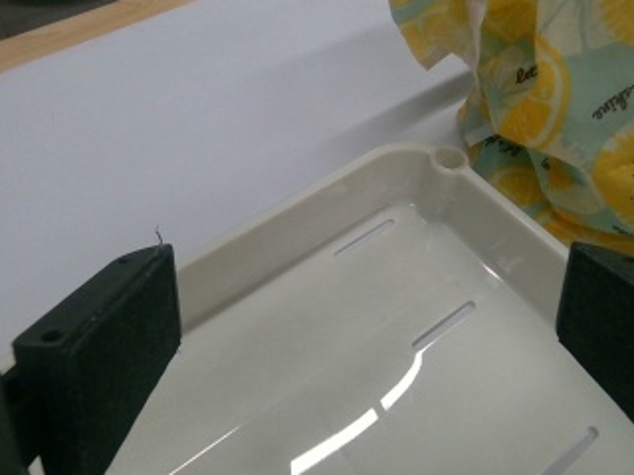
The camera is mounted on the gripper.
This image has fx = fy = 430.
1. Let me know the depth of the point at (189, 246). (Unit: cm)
~21.3 cm
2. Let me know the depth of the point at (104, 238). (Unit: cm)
~21.8 cm
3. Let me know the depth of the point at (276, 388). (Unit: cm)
~17.3 cm
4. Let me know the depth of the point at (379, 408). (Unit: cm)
~16.7 cm
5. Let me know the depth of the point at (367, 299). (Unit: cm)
~19.2 cm
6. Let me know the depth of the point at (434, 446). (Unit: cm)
~15.8 cm
